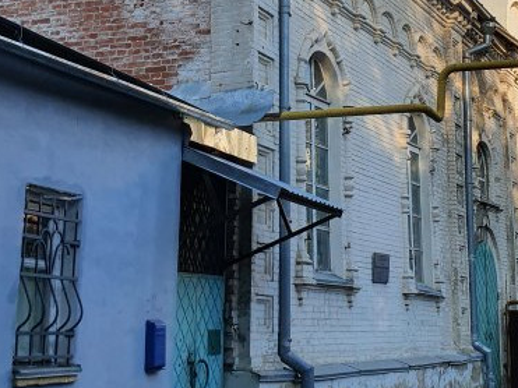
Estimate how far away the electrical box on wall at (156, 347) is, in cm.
811.7
